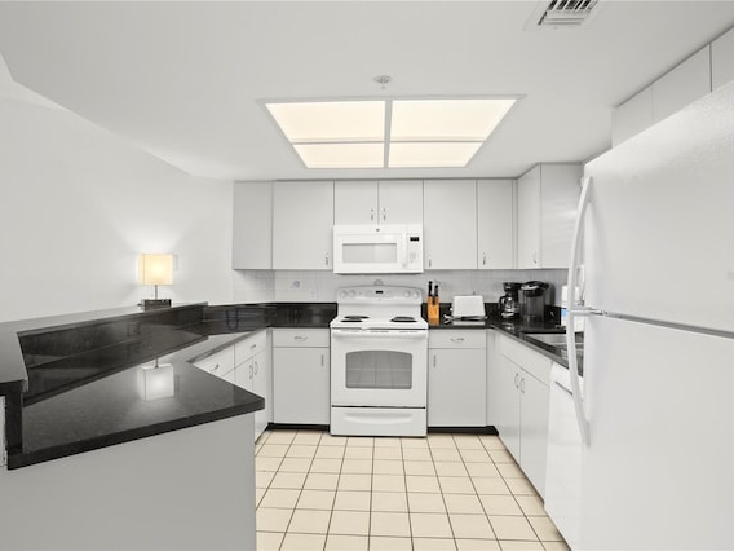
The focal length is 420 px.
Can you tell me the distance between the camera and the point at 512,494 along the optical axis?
2478mm

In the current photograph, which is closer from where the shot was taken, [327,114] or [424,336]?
[327,114]

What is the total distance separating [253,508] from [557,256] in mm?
2740

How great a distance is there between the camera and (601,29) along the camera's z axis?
1.44 meters

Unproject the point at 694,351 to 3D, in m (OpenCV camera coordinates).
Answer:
(0.66, 0.15, 0.86)

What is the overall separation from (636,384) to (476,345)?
2373 millimetres

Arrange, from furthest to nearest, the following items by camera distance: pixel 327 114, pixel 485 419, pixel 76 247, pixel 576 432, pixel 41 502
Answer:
pixel 485 419, pixel 76 247, pixel 327 114, pixel 576 432, pixel 41 502

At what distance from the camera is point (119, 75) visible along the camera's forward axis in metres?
1.73

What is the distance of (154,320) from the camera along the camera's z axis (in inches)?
107

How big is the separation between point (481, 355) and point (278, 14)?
111 inches

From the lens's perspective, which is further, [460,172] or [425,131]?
[460,172]

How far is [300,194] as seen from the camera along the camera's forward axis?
147 inches

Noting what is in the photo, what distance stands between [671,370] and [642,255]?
279 mm

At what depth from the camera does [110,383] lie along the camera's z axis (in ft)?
4.66

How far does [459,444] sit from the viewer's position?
127 inches

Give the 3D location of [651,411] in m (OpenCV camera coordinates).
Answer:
(0.68, 0.32, 1.00)

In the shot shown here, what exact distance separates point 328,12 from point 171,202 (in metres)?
2.72

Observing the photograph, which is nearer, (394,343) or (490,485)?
(490,485)

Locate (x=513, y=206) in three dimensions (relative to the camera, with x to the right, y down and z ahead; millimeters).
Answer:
(1278, -605, 3666)

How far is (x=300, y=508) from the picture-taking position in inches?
90.6

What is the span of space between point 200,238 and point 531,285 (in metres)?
2.95

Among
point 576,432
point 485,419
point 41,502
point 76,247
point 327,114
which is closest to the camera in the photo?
point 41,502

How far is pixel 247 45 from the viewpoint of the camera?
5.01ft
